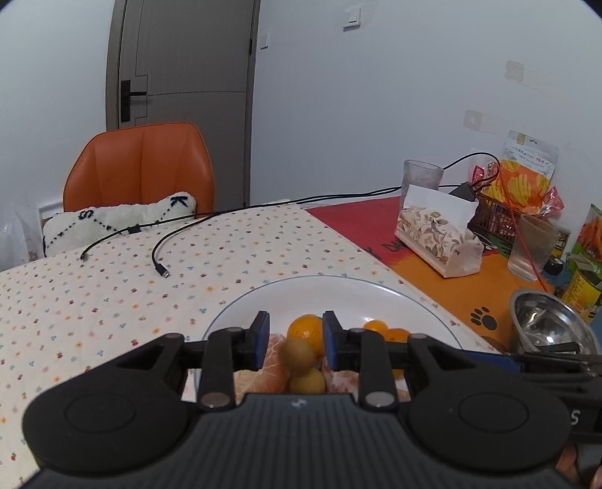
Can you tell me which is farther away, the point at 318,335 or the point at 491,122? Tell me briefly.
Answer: Farther: the point at 491,122
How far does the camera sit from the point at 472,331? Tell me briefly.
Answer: Close to 25.3 cm.
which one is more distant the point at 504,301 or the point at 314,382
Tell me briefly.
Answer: The point at 504,301 is further away.
